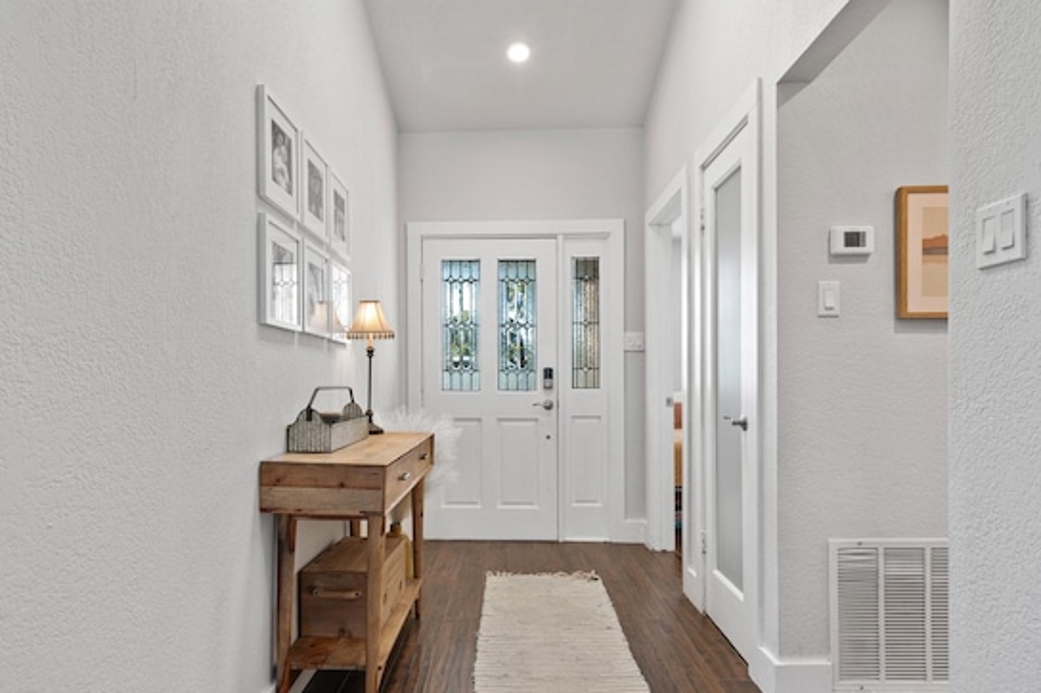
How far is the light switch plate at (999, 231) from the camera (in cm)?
119.1
